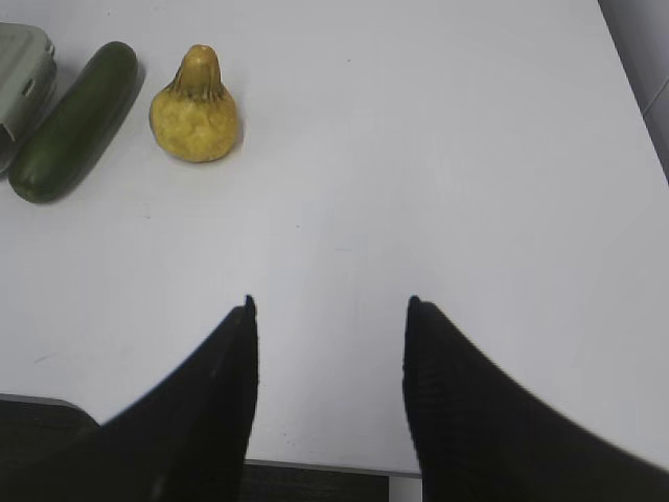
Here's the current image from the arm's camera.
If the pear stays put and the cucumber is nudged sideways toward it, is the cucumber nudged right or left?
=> right
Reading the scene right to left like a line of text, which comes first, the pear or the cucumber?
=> the pear
